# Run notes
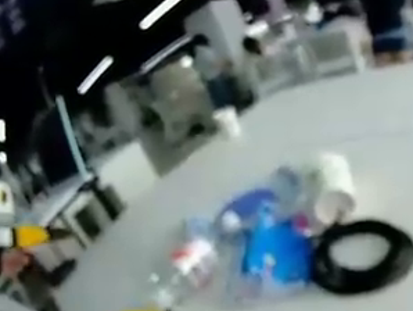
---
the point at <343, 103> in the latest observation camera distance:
75.6 cm
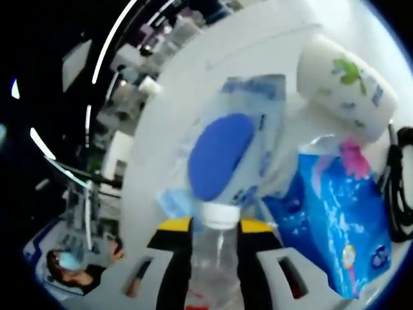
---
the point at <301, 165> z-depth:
7.0 cm
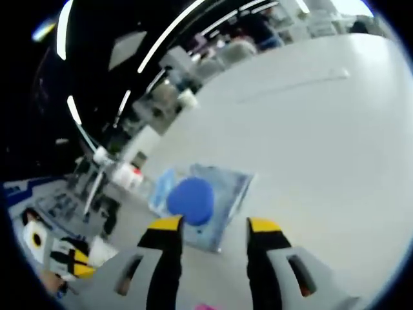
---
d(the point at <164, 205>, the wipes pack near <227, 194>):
14.5 cm
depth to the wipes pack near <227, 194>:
16.8 cm
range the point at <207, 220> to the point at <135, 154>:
187.7 cm
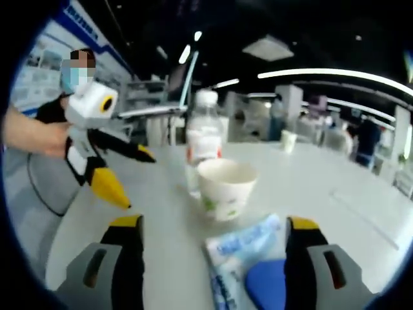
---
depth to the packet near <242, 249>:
13.0 cm
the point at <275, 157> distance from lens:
47.4 cm
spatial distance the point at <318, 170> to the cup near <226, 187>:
42.5 cm
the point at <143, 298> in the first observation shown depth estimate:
41.4 cm
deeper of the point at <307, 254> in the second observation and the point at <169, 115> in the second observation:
The point at <169, 115> in the second observation
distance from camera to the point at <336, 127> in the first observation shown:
62.1 cm
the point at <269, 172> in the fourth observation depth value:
35.5 cm
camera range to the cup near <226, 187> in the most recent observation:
14.0 cm
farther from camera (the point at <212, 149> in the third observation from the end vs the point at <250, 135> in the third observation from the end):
The point at <212, 149> in the third observation from the end
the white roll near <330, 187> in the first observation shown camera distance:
32.8 cm
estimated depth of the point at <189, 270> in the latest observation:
10.9 cm
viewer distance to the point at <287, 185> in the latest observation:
29.0 cm
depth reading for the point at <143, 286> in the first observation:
44.6 cm
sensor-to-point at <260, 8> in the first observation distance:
344.7 cm
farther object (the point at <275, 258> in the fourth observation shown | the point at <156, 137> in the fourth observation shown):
The point at <156, 137> in the fourth observation shown
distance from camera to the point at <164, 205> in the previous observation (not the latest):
24.4 cm
